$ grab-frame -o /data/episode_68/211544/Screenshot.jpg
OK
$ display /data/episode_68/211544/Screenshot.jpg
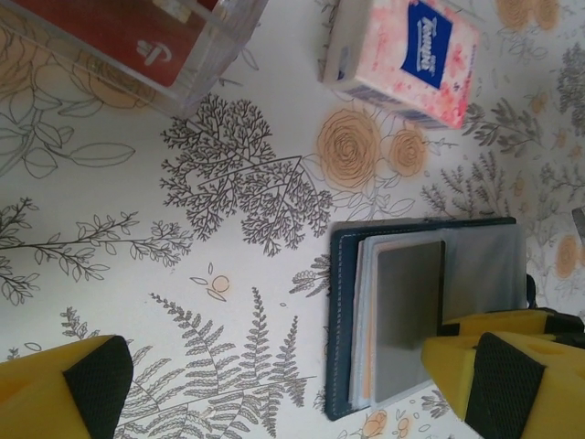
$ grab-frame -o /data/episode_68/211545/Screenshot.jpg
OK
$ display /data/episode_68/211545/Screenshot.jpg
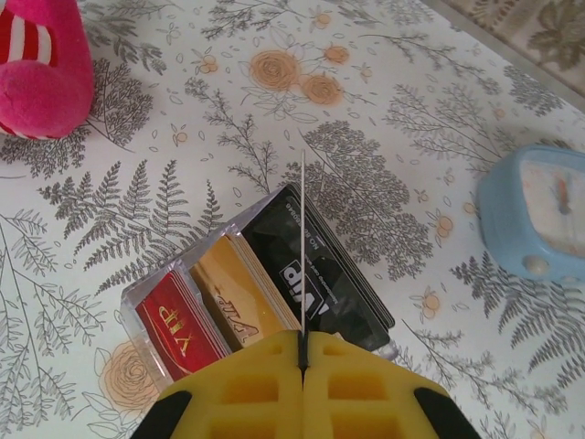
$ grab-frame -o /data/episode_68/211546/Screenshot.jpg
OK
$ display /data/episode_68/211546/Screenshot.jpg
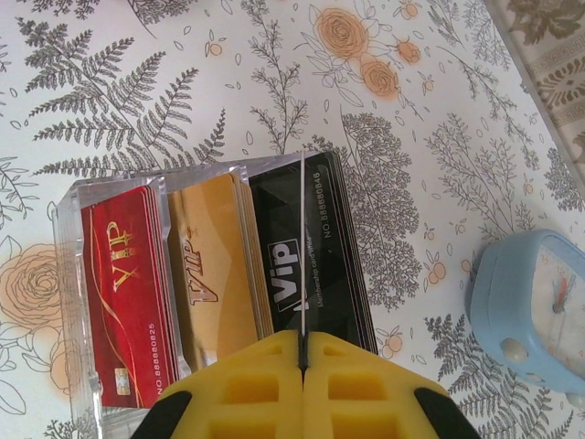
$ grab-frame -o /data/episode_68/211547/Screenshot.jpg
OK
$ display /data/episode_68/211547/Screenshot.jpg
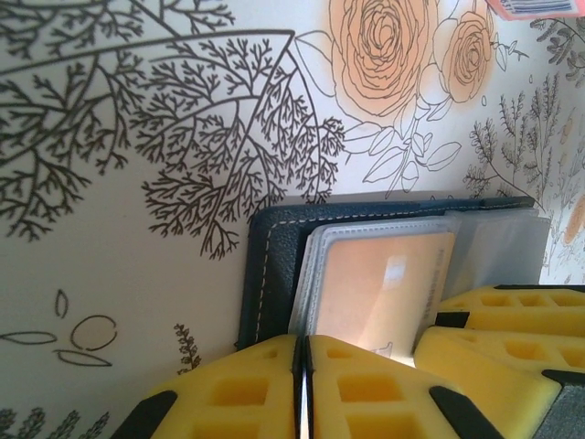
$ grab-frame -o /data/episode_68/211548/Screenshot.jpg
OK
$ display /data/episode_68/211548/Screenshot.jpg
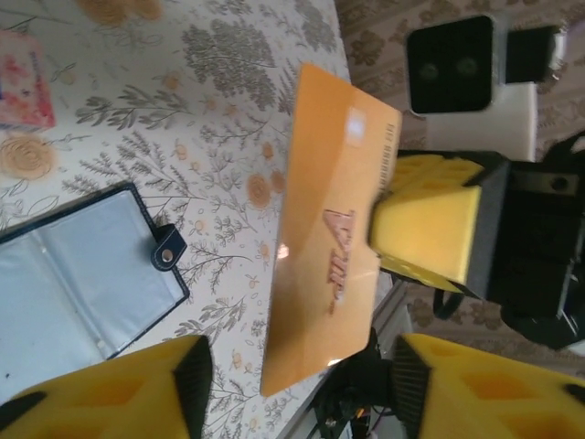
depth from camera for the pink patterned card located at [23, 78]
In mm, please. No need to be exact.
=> 196mm
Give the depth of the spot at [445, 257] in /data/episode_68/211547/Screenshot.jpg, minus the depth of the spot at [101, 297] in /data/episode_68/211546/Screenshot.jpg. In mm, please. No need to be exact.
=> -35mm
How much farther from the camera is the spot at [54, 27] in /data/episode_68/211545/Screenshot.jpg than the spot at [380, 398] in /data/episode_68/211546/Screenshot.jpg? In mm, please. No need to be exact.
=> 145mm
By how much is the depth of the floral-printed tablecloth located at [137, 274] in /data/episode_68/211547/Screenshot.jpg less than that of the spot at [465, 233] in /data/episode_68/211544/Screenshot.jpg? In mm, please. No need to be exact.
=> 155mm
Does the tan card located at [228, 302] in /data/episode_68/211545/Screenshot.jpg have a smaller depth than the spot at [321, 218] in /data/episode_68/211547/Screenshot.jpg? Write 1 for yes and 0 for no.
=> 0
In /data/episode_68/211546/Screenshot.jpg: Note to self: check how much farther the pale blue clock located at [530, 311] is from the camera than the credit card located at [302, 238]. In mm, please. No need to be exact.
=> 57mm
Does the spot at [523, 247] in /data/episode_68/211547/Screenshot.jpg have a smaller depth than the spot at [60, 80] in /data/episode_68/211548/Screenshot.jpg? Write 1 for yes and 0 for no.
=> 1
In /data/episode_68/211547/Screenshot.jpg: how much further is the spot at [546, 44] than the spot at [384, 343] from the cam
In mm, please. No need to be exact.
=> 32mm
